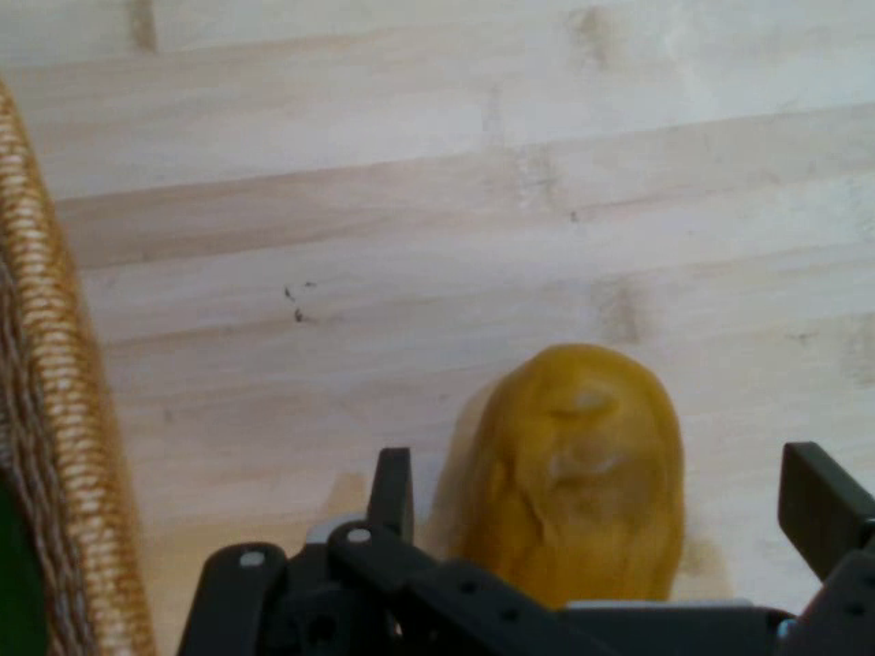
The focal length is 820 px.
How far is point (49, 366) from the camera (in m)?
0.180
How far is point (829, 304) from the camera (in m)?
0.271
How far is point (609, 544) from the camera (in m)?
0.196
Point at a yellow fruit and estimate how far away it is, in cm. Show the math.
Position in the image: (576, 504)
Opposite edges: (471, 463), (683, 491)
Span in pixels = √((683 − 471)² + (491 − 463)²) = 214 px
True span ≈ 5.4 cm
Depth = focal length × true span / span in pixels = 820 × 5.4 / 214 = 20.7 cm
